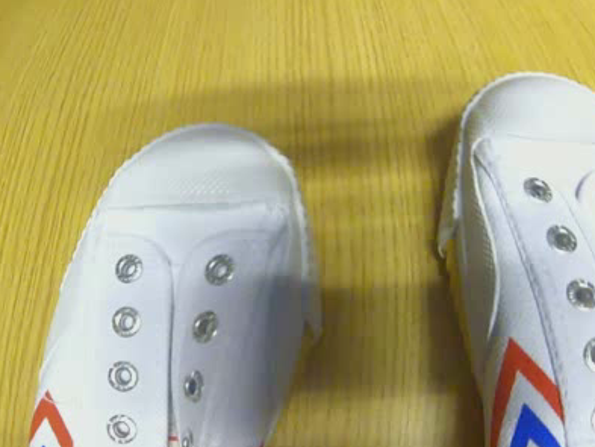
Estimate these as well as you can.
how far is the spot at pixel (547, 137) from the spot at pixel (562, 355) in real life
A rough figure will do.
Roughly 8 cm.
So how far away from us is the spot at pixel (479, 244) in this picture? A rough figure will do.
Roughly 13 cm.
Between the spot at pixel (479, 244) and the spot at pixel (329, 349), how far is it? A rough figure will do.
Roughly 7 cm.
